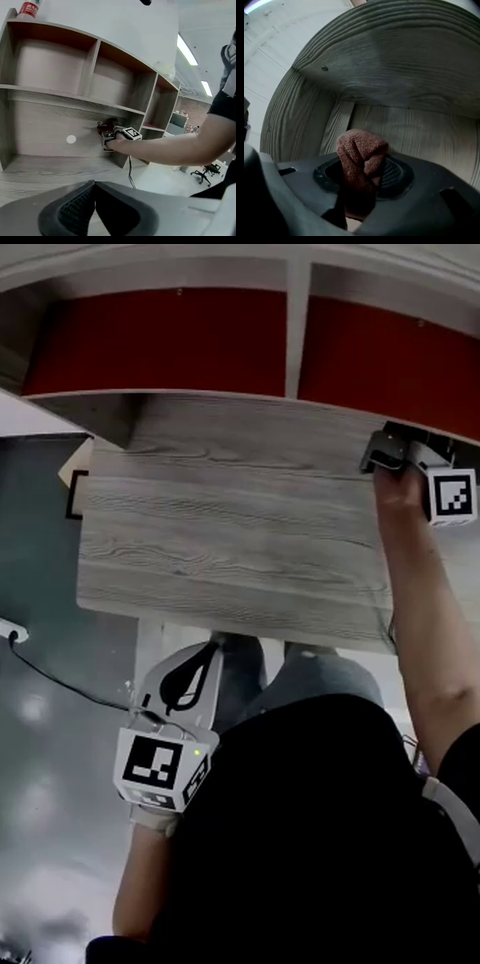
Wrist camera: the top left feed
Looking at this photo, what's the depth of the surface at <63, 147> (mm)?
It's roughly 449 mm from the lens.

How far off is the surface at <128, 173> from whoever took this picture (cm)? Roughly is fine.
Roughly 53 cm from the viewpoint.

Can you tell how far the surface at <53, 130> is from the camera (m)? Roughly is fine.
About 0.40 m from the camera.

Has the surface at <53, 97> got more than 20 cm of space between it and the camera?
Yes

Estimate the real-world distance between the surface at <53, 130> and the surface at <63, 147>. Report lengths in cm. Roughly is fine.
Estimated: 11 cm.

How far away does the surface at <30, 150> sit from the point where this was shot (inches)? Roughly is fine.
About 14 in from the camera.

